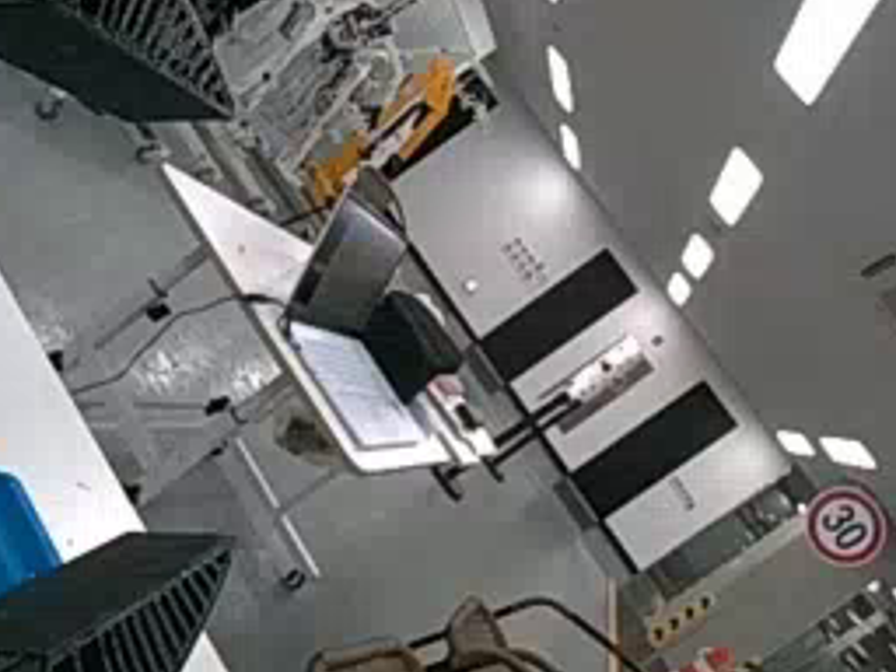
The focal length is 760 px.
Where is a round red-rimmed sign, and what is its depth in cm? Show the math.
Location: (845, 516)
Edge pixels: (810, 526), (887, 526)
Size in the image = 887 - 810 = 77 px
Physical size ≈ 46.1 cm
Depth = focal length * physical size / size in the image = 760 * 46.1 / 77 = 455.0 cm
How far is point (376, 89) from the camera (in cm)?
521.9
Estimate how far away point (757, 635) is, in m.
7.406
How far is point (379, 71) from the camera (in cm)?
516.6
